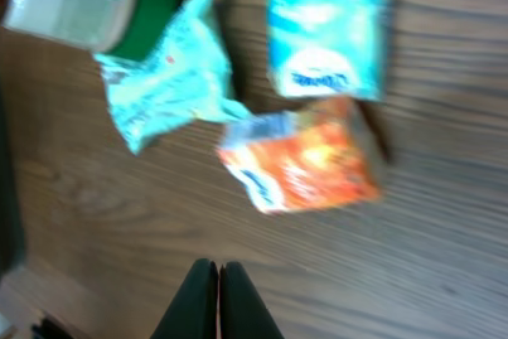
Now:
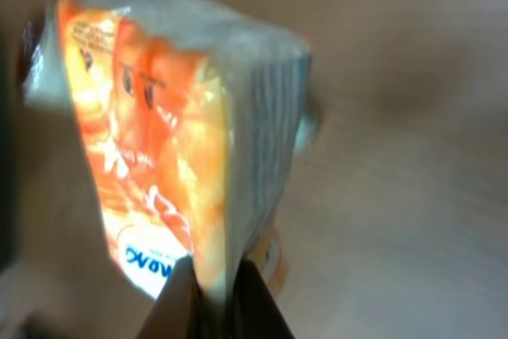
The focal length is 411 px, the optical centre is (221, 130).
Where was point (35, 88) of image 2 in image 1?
[20, 20]
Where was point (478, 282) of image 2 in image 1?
out of view
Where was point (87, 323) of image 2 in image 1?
[108, 328]
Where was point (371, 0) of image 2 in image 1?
out of view
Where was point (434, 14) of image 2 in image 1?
out of view
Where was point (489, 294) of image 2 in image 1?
out of view
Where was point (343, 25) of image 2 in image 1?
out of view
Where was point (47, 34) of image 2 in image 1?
out of view
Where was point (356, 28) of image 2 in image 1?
out of view
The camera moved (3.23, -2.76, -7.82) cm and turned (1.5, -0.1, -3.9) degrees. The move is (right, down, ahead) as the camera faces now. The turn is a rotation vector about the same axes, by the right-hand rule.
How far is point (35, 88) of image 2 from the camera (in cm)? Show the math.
In image 1: (20, 20)
Lens distortion: small
Corrected for the turn = (20, 20) rotated by (-1.5, 0.1, 3.9) degrees = (30, 18)
Disparity in y = 18 - 88 = -70 px
Pixels from centre = 18 - 130 = -112 px
Depth = (focal length * move down - pixels from centre * move ahead) / disparity = (411 * (-2.76) - (-112) * (-7.82)) / (-70) = (-1134.36 - 875.84) / (-70) = -2010.2 / (-70) = 28.7 cm
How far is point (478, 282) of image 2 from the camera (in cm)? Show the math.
In image 1: out of view, so can't triangulate
Depth by eye ~ 22.6 cm
